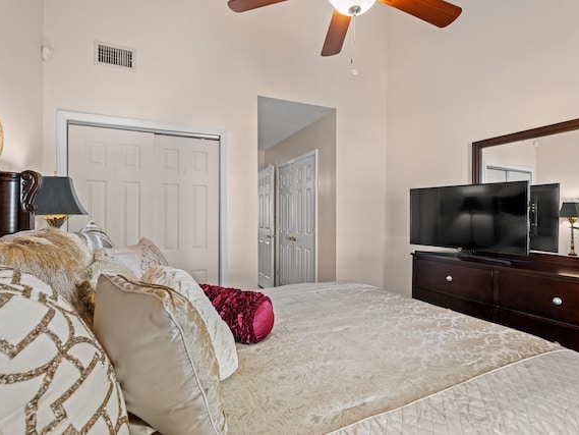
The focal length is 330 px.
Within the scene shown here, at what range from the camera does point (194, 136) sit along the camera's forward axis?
311 cm

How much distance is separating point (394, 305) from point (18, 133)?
2495 mm

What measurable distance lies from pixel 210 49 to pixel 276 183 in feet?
8.31

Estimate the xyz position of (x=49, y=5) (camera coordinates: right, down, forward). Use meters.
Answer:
(-1.86, -1.64, 2.59)

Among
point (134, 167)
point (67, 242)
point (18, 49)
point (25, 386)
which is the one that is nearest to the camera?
point (25, 386)

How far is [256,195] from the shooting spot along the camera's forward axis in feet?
10.9

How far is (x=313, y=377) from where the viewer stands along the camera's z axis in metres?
0.98

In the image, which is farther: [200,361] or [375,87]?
[375,87]

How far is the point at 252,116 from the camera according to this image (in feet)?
10.8

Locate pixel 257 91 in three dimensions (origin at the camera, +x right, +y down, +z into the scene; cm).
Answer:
(-31, -125, 330)

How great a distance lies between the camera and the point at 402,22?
3642mm

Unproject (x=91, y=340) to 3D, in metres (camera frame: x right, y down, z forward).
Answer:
(-0.34, 0.21, 0.58)

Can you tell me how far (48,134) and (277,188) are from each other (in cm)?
320

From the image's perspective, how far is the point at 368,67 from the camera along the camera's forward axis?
3.77 meters

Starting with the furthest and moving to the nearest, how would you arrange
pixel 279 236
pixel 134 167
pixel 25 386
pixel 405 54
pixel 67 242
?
1. pixel 279 236
2. pixel 405 54
3. pixel 134 167
4. pixel 67 242
5. pixel 25 386

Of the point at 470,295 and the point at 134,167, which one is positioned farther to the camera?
the point at 134,167

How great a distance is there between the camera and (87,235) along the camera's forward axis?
1.61 meters

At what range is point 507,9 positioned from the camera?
106 inches

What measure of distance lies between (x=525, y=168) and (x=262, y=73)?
8.02 ft

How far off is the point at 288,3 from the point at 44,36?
2.20 m

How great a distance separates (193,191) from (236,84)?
111 cm

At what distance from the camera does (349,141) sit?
3.71 m

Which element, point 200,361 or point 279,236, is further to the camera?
point 279,236
